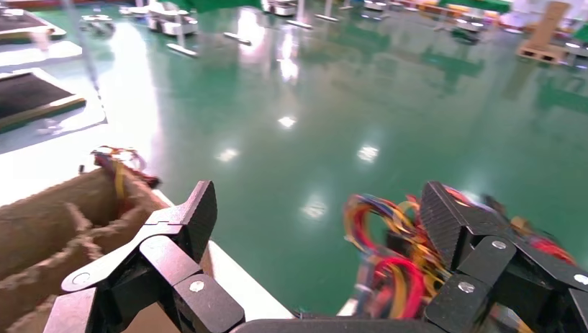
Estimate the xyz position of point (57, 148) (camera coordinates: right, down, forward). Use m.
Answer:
(-0.763, -0.057, 1.012)

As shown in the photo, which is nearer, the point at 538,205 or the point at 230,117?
the point at 538,205

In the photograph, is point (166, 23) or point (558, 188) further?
point (166, 23)

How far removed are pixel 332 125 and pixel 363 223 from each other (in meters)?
2.333

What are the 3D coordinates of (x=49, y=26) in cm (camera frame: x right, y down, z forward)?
(-121.4, -69.5, 156.6)

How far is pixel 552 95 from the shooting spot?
147.42 inches

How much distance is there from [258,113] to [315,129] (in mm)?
516

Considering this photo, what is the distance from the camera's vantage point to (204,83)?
10.136 feet

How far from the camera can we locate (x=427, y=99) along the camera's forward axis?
3320 mm

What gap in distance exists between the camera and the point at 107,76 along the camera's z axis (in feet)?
10.019

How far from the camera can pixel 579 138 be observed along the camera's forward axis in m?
2.922

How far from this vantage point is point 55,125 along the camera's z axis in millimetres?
1587

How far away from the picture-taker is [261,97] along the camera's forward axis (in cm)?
297.0

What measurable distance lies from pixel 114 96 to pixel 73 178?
2606 mm

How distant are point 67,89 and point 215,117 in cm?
102.4

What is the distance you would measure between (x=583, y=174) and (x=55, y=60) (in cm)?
355.3

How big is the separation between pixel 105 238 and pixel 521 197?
2.472 metres

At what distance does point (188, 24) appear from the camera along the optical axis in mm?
4371

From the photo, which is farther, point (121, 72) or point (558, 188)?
point (121, 72)

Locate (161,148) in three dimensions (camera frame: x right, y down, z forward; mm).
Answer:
(-908, -121, 2161)

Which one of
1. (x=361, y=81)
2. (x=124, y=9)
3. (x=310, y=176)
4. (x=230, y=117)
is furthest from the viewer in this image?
(x=124, y=9)

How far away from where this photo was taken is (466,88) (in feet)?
12.196

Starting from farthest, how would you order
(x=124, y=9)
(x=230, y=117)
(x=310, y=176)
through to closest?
(x=124, y=9), (x=230, y=117), (x=310, y=176)
